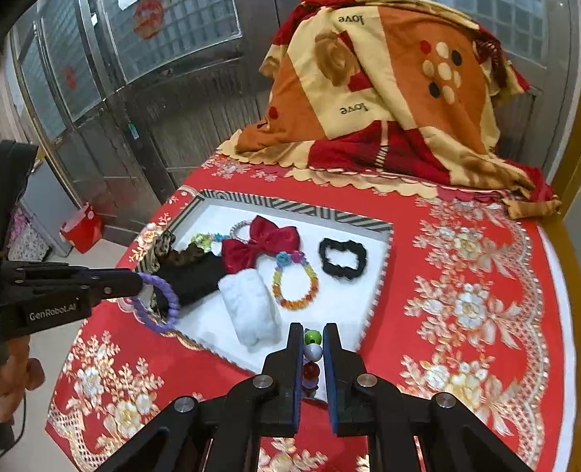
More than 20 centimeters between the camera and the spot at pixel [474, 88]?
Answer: Yes.
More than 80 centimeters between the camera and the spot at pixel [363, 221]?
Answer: No.
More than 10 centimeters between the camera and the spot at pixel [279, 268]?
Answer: Yes.
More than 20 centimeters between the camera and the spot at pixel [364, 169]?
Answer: Yes.
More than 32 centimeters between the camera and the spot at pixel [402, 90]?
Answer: Yes.
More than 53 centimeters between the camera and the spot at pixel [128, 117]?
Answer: Yes.
